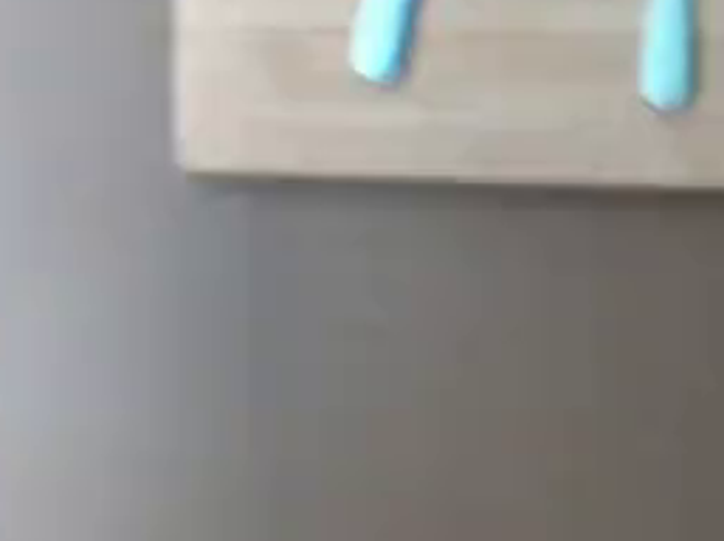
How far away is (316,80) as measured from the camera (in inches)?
21.72

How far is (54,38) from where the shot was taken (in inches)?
22.15

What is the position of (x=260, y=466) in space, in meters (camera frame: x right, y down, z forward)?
(-0.055, 0.107, 0.602)

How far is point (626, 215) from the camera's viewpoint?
559mm

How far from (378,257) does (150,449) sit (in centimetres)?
16.6

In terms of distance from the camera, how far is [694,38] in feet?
1.751

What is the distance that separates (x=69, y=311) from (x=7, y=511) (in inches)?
4.87

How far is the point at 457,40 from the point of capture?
1.777 feet

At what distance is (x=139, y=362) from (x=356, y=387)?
11.8 cm

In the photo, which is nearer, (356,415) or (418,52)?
(418,52)

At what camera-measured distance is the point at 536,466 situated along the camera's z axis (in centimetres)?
58.9

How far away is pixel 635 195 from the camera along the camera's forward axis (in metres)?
0.556

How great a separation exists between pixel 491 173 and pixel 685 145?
0.322ft

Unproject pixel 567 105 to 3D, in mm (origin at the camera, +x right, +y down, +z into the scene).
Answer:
(104, -83, 545)

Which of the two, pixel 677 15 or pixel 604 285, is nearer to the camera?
pixel 677 15

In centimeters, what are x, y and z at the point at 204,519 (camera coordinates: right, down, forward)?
(-8.7, 13.8, 61.1)

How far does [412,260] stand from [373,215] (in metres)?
0.031

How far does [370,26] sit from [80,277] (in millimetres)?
205

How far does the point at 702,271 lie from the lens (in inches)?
22.09

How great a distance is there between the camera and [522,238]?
565 mm
